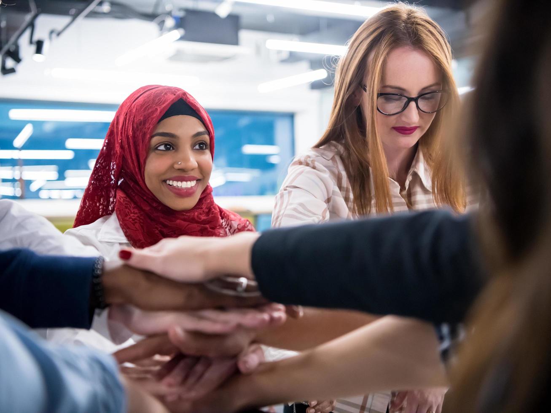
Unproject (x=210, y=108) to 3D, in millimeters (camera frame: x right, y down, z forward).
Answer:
(-1294, -1959, 10862)

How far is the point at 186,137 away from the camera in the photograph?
204 cm

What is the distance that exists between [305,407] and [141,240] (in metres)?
0.78

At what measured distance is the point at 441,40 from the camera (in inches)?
74.0

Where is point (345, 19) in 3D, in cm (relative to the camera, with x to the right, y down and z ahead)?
(117, -314, 905)

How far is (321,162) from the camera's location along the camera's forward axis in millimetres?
1774

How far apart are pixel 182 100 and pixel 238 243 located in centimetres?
131

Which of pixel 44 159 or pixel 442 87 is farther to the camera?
pixel 44 159

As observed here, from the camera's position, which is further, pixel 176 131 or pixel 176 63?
pixel 176 63

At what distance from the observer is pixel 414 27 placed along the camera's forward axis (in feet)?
6.00

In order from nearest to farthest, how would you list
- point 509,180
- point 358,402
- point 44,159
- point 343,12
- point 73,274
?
point 509,180
point 73,274
point 358,402
point 343,12
point 44,159

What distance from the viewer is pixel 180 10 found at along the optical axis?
7.71 metres

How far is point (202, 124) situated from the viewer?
6.95 ft

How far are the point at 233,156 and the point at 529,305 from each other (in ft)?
35.7

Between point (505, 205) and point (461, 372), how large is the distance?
0.57ft

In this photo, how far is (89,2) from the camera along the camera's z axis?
23.4 feet

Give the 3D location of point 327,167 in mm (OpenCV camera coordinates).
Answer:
(170, -129, 1768)

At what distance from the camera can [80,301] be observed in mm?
950

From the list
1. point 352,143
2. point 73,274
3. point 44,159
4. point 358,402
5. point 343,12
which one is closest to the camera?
point 73,274

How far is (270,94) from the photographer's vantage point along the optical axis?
11370 millimetres

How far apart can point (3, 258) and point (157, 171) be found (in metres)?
1.02

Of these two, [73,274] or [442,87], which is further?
[442,87]

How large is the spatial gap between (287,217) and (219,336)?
0.69 m
